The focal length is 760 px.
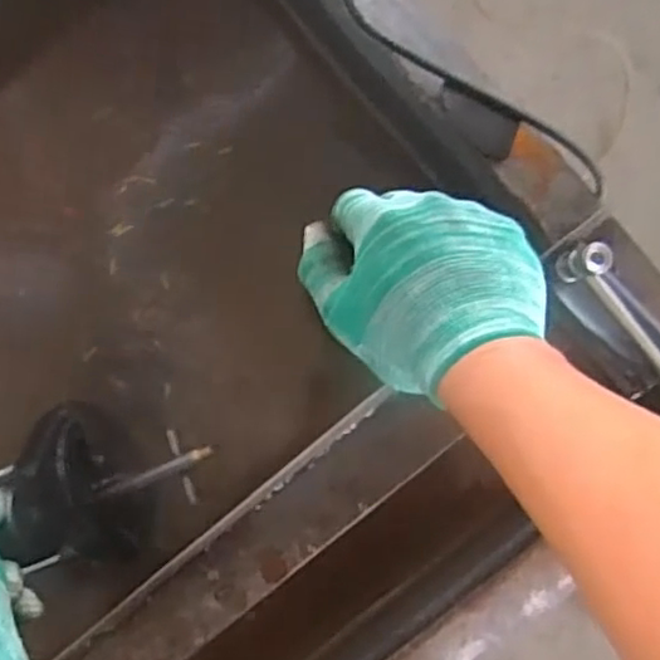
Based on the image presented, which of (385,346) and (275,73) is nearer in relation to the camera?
(385,346)

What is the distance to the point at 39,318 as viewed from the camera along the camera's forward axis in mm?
637

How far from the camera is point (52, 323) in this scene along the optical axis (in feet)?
2.088

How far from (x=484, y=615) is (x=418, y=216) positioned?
23.5 centimetres

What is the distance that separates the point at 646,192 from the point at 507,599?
1.045 metres

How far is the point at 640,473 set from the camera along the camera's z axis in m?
0.262

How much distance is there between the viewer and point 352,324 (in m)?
0.394

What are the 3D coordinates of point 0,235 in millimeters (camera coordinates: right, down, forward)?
(-283, -81, 642)

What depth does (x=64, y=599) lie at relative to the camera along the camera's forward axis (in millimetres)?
529

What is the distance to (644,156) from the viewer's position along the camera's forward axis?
130.5 cm

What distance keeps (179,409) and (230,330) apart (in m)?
0.079

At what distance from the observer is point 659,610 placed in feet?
0.765

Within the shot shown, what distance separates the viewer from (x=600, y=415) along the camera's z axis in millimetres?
301

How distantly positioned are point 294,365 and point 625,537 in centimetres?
39.6

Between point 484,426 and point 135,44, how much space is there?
18.59 inches

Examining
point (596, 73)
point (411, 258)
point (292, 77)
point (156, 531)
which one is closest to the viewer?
point (411, 258)

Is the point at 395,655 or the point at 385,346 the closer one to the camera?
the point at 385,346

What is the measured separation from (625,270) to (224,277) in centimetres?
32.1

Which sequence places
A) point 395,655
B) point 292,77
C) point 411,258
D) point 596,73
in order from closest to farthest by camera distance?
point 411,258 → point 395,655 → point 292,77 → point 596,73

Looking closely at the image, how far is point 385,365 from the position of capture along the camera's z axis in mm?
390

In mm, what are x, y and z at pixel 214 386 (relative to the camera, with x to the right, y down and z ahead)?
(-97, 47, 629)

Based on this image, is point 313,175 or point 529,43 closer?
point 313,175

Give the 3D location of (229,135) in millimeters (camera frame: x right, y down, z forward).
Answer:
(-86, -166, 647)
